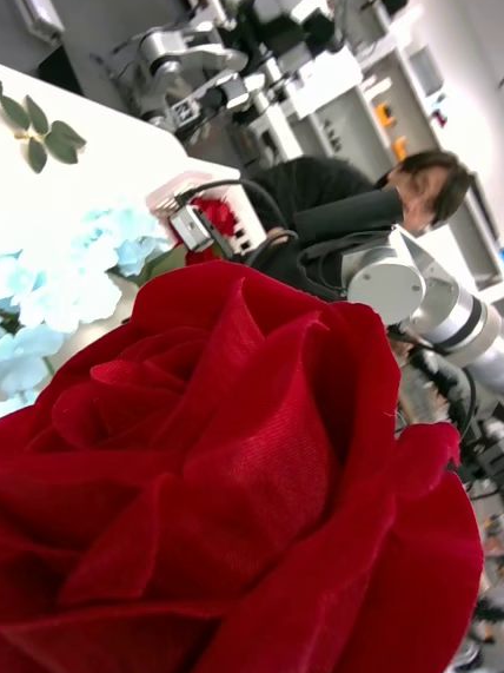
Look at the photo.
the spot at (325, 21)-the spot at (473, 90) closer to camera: spot at (325, 21)
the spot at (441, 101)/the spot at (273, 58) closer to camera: spot at (273, 58)
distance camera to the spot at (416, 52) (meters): 4.82
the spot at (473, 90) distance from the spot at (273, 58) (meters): 3.77
